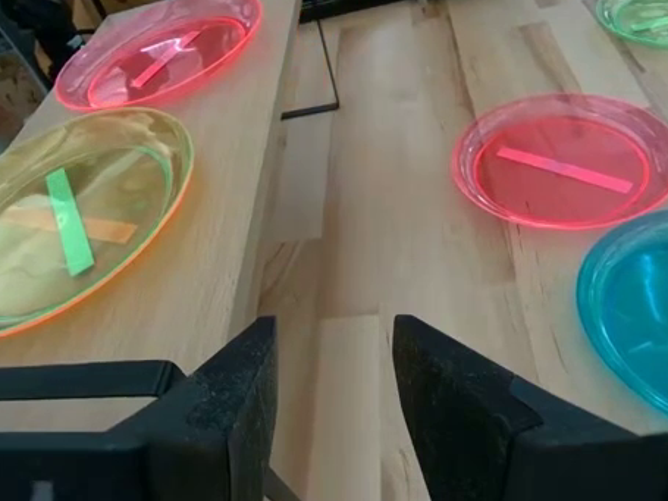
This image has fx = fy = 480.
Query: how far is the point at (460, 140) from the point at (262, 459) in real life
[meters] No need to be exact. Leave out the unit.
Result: 0.40
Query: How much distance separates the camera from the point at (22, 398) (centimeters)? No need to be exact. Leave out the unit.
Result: 14
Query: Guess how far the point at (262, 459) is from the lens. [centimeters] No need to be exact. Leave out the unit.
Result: 8
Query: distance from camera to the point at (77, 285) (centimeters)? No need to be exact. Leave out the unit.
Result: 20
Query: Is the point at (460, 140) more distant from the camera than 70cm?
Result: No.
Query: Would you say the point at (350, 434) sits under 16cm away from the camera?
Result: No.
